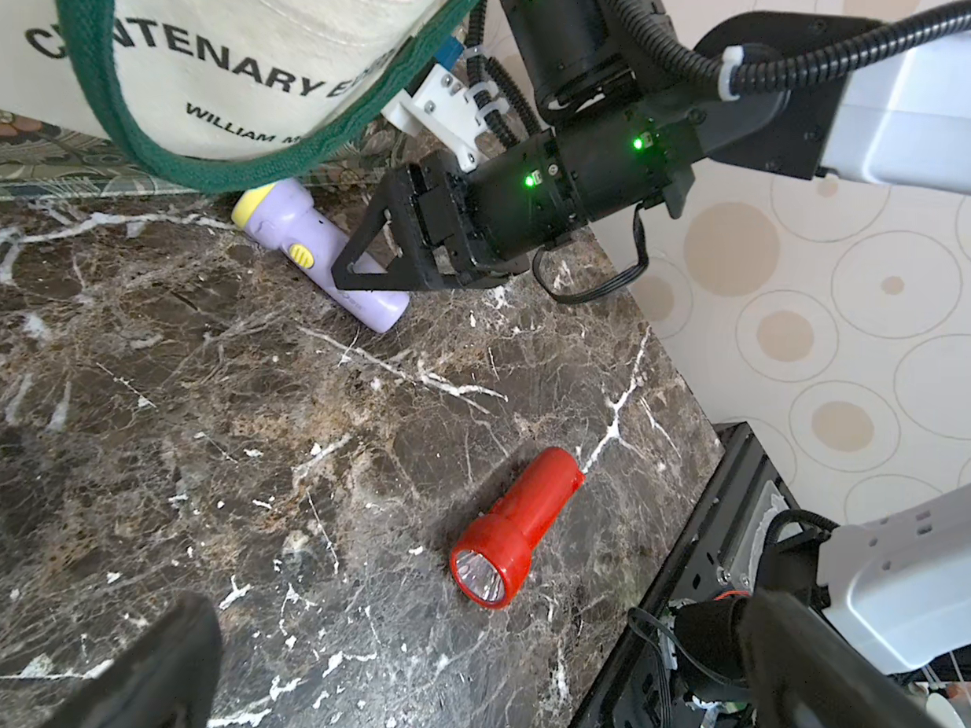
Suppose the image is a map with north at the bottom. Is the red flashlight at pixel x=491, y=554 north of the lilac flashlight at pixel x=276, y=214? yes
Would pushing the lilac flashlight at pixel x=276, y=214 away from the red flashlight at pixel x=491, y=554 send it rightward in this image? no
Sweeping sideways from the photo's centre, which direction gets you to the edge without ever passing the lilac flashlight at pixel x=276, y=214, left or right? right
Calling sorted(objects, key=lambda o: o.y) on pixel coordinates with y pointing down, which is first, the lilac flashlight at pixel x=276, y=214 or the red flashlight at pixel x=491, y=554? the lilac flashlight
